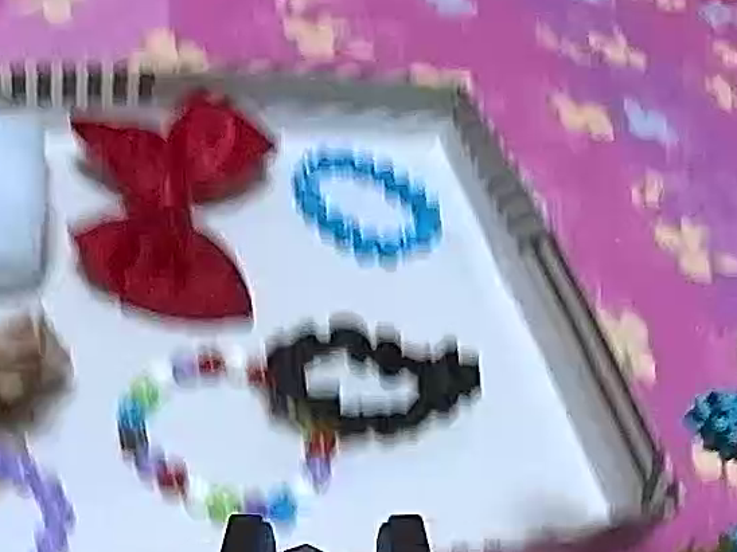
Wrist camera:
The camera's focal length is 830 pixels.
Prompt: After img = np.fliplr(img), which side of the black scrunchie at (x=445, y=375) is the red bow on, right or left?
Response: right

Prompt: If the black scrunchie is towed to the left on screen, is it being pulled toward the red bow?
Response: yes

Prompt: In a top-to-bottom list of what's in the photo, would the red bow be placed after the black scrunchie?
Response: no

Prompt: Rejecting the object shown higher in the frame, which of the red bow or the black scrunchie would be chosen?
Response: the black scrunchie

